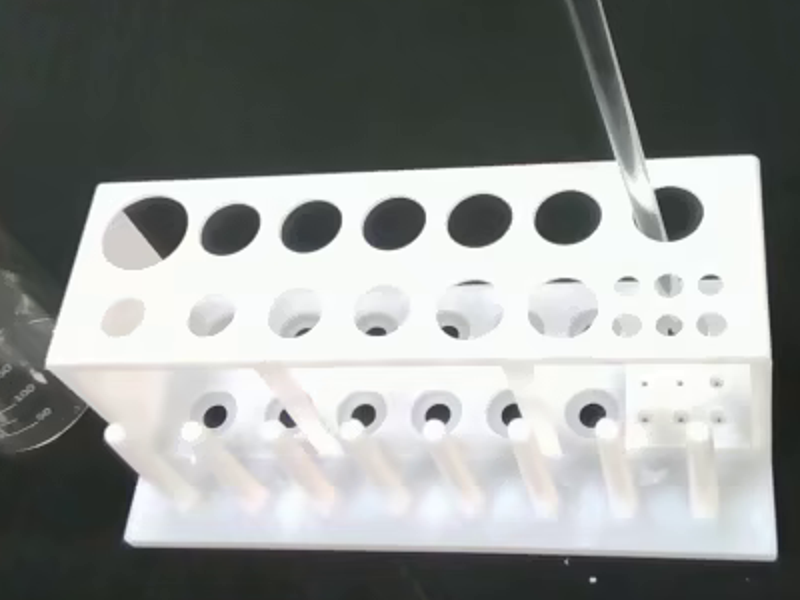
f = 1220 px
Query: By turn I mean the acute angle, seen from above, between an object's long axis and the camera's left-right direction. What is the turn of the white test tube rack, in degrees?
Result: 7
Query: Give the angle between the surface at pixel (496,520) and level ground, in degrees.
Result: 12
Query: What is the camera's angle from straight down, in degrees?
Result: 33
